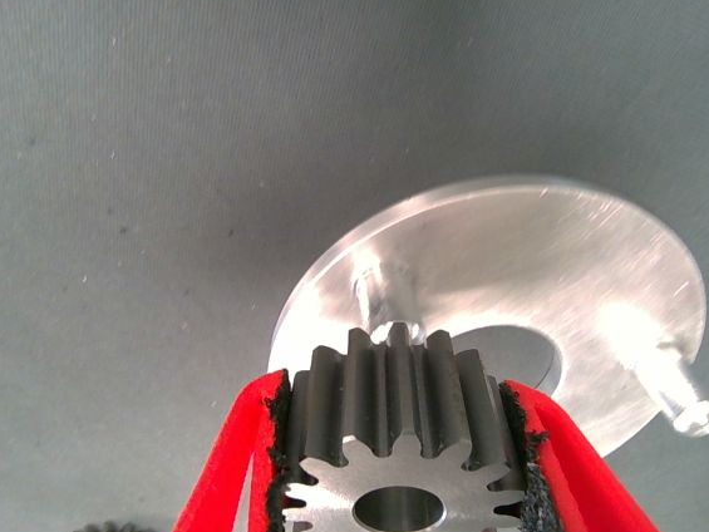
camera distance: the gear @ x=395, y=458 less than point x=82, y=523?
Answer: Yes.
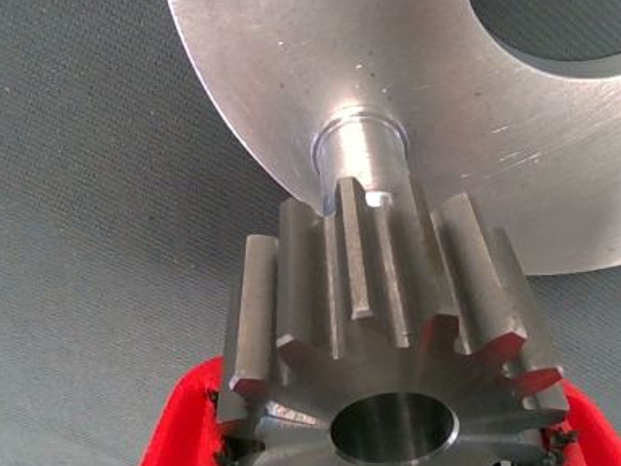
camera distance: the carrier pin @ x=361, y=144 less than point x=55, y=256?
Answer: Yes.
